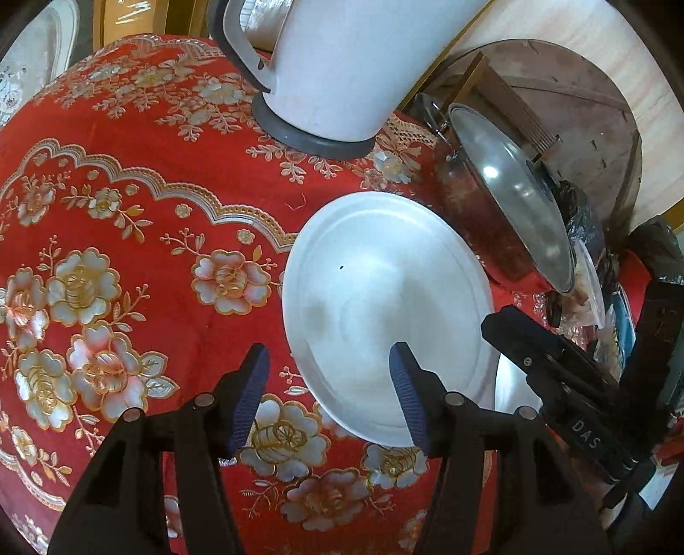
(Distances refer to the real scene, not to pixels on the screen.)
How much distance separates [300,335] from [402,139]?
0.303m

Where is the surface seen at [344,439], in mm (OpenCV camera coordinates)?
(10, 104, 150)

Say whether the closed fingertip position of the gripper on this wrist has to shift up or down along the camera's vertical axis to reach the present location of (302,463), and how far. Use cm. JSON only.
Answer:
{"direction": "down", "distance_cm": 8.0}

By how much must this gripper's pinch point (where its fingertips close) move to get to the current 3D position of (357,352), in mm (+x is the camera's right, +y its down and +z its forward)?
(19, 14, 41)

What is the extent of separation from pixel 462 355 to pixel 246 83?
352 mm

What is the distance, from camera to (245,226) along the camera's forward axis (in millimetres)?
176

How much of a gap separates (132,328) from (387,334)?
17.1 centimetres

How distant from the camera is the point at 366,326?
7.09 inches

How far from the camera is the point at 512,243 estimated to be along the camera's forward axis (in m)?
0.187

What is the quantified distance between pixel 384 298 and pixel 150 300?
0.159 metres

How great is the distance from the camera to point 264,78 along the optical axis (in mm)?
166

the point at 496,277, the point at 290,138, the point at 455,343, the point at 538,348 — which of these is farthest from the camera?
the point at 496,277

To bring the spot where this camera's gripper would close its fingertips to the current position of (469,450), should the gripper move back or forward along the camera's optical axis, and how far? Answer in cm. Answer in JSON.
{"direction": "back", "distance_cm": 7.9}

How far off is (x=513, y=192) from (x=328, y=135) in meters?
0.288

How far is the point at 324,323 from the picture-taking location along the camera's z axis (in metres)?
0.169

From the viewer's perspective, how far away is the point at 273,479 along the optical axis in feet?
0.407

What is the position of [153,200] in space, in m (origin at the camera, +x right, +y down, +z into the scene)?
(-0.127, -0.058, 0.154)

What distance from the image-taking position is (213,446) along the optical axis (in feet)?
0.203

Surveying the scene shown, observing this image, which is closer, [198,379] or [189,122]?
[198,379]

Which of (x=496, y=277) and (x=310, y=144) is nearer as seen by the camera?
(x=310, y=144)

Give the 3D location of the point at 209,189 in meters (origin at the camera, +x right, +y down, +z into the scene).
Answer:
(-0.089, -0.067, 0.174)

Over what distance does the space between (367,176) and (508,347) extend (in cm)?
19.7

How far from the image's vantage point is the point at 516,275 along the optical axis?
216mm

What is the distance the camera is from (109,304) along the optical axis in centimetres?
12.1

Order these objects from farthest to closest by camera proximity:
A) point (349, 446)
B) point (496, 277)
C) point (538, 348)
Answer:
point (496, 277) > point (349, 446) > point (538, 348)

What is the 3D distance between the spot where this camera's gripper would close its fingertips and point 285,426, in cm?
6.0
